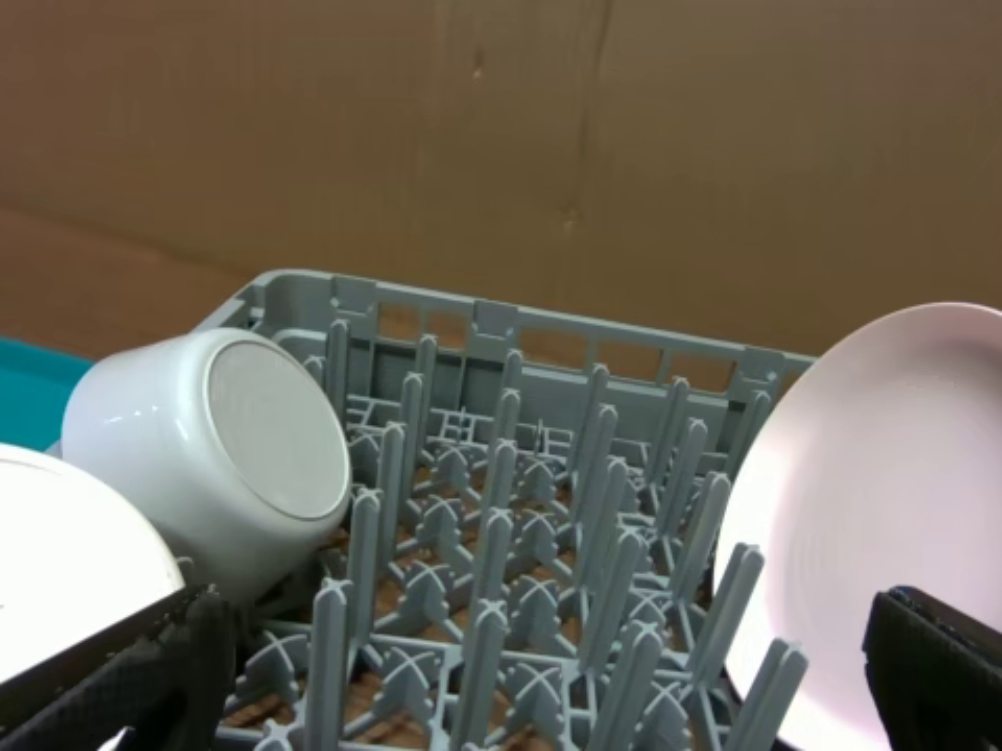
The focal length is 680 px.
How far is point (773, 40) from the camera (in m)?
0.505
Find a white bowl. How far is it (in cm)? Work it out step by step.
Position in the image: (201, 420)
Opposite edges: (119, 355), (324, 539)
Apparent span = √((324 - 119)² + (539 - 355)²) = 275 px
Actual span ≈ 10.5 cm
Distance from the camera = focal length × actual span / apparent span = 680 × 10.5 / 275 = 26.0 cm
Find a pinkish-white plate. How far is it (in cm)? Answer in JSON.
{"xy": [923, 478], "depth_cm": 28.4}
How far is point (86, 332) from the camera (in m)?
0.521
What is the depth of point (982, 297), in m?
0.532
